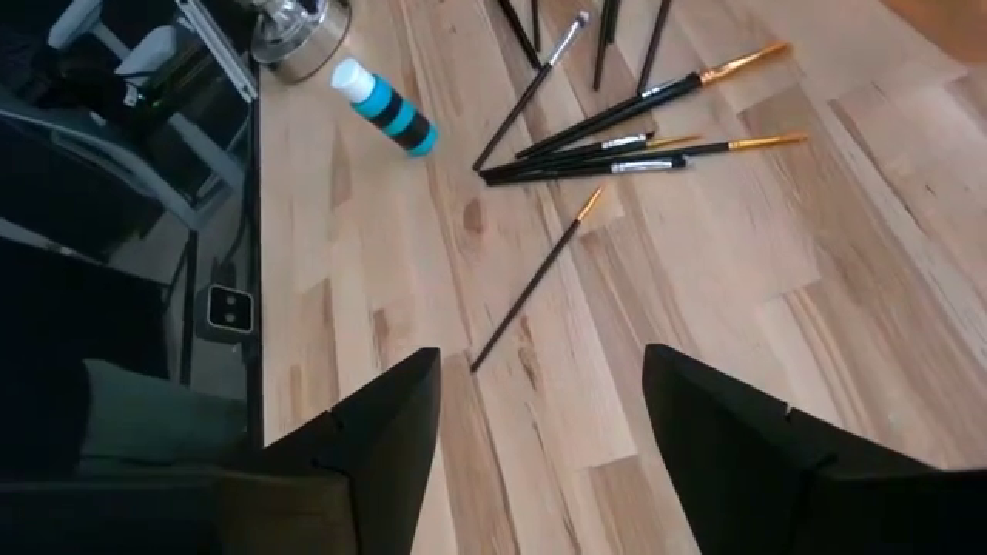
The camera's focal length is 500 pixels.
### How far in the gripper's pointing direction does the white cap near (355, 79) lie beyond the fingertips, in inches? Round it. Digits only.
12

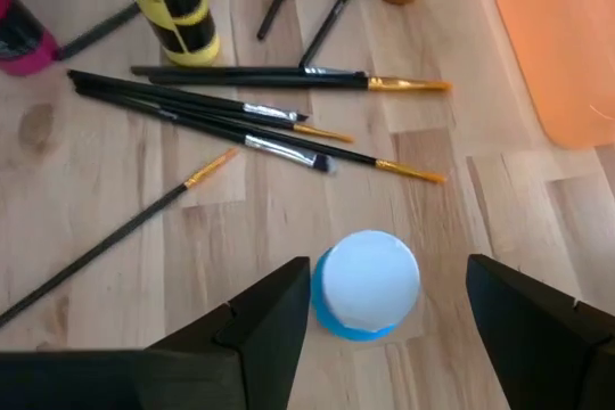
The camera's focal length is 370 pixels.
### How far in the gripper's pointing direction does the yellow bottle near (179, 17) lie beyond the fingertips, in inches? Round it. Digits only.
5

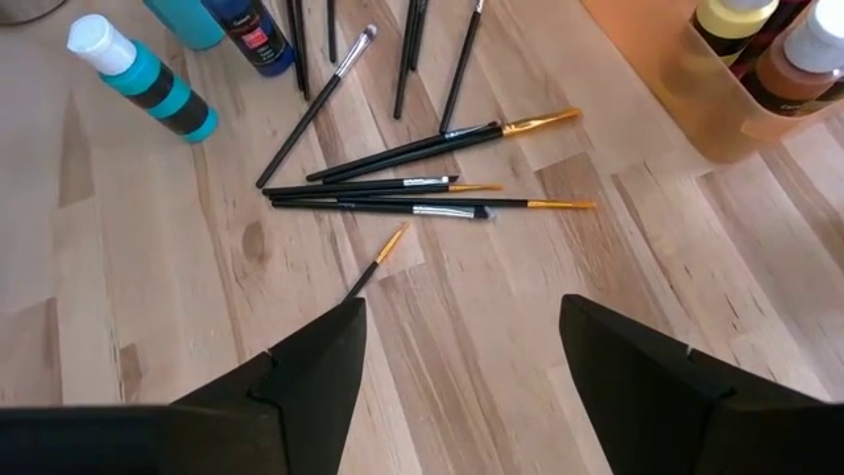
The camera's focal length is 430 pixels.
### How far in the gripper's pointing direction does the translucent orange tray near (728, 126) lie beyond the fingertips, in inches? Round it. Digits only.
6

